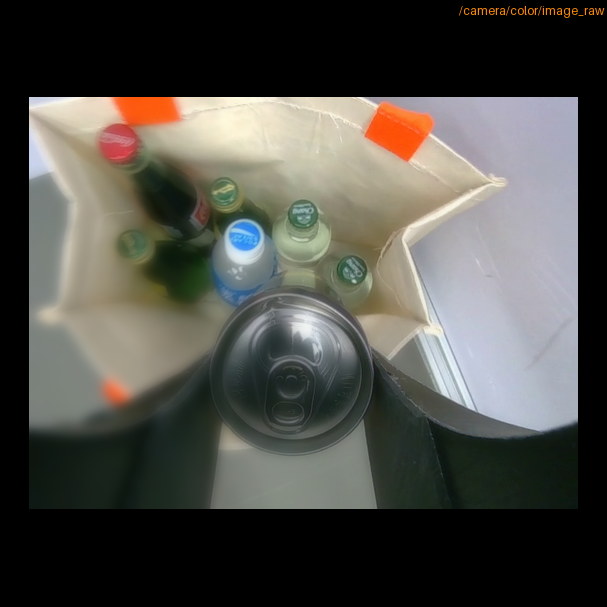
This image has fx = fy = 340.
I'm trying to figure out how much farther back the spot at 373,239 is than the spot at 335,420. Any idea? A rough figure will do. Approximately 32 cm.
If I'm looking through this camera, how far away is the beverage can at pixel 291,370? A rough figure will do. It's about 10 cm away.
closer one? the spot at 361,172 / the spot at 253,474 I'd say the spot at 361,172.
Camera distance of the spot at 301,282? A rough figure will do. Approximately 12 cm.
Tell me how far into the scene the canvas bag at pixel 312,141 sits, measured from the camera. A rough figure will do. Roughly 28 cm.
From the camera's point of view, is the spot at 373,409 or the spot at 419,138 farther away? The farther one is the spot at 419,138.
